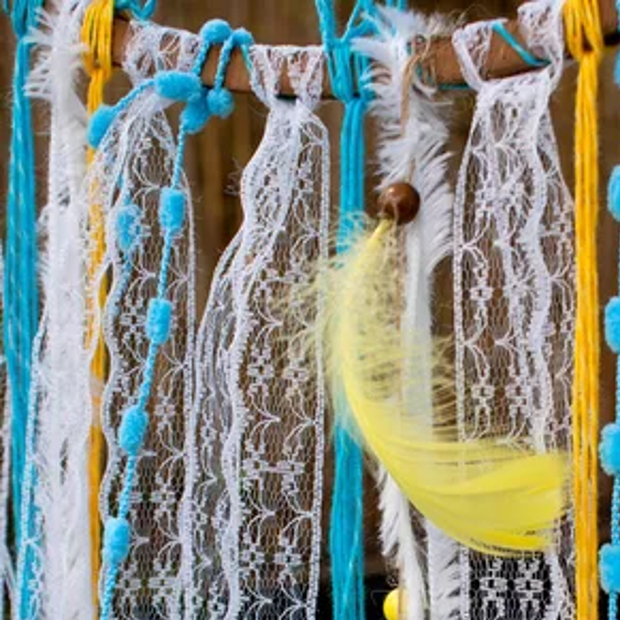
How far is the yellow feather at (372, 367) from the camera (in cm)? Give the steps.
Edges: (328, 269), (543, 551)
Real size ~ 10.3 cm
Size in pixels = sqrt((543 - 328)**2 + (551 - 269)**2) = 355 px
Focal length ~ 3530 px
Distance = focal length * real size / size in pixels = 3530 * 10.3 / 355 = 102.4 cm
